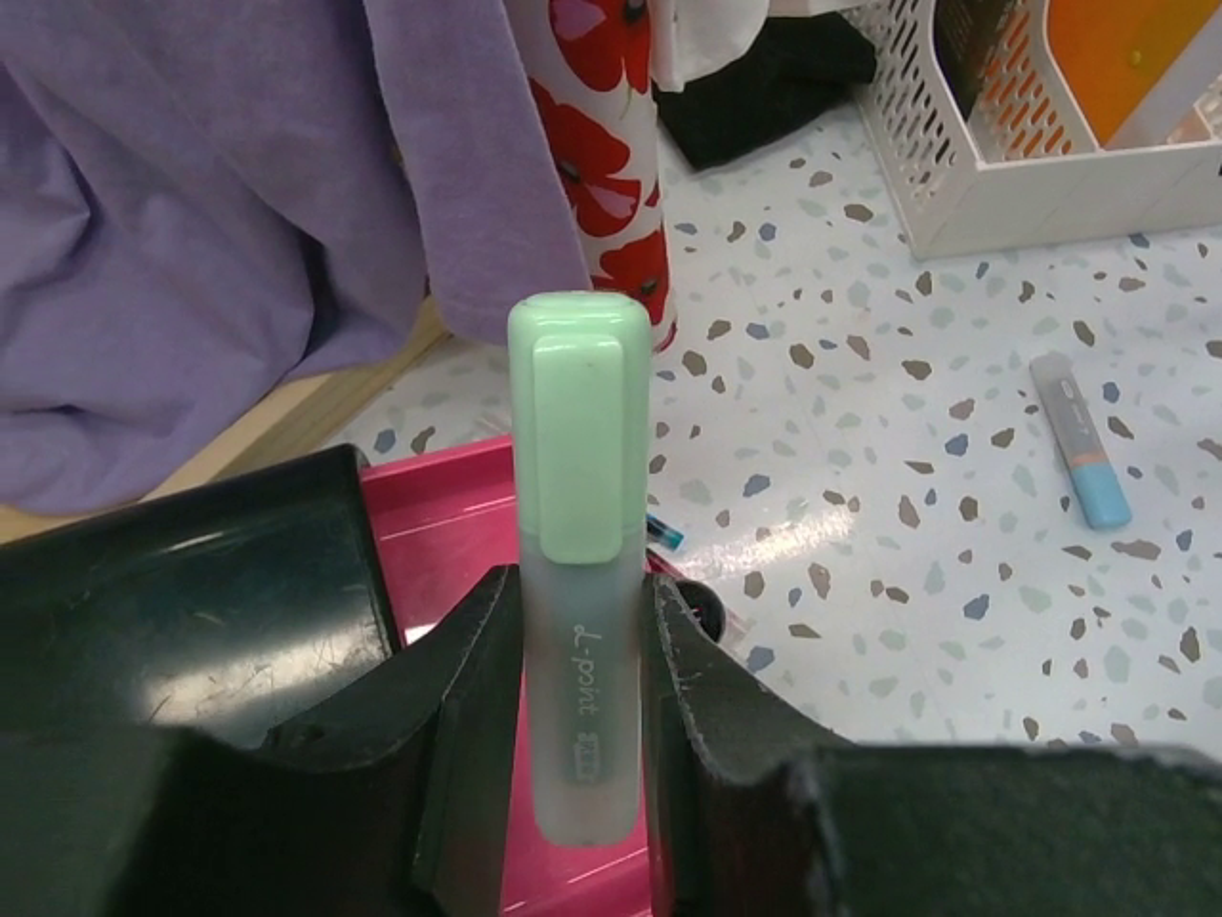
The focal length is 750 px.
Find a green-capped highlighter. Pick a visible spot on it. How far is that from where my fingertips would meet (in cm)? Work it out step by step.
Where the fingertips would meet: pixel (581, 587), depth ≈ 14.8 cm
Green-capped highlighter: pixel (579, 344), depth ≈ 11.9 cm
Ahead = object depth - fingertip depth = 11.9 - 14.8 = -2.9 cm
Right of the fingertips ≈ 0.1 cm
Down from the fingertips ≈ -4.3 cm
Straight-line distance = sqrt(ahead^2 + right^2 + down^2) = sqrt((-2.9)^2 + 0.1^2 + (-4.3)^2) = 5.2 cm
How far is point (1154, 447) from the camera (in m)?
0.480
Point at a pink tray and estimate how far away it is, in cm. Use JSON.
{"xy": [443, 516], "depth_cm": 29.8}
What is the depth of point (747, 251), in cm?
51.2
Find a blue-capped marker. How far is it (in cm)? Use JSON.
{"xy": [1096, 486], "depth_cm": 44.9}
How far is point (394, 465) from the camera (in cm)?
27.2
